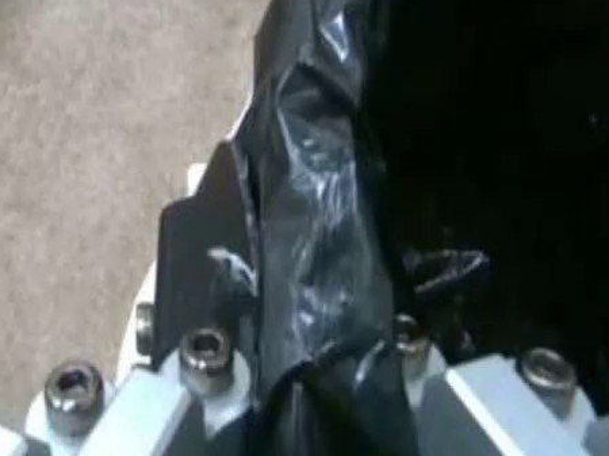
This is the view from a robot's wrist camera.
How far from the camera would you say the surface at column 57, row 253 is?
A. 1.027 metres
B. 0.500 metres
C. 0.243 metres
B
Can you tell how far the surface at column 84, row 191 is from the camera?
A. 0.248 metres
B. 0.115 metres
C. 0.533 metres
C
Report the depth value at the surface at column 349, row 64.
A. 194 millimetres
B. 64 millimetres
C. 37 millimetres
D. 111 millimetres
D
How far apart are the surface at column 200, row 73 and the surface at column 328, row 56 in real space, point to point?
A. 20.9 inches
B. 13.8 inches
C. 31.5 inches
A
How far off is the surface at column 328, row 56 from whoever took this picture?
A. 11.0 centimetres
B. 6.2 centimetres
A
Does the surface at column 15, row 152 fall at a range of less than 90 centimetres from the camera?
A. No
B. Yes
B
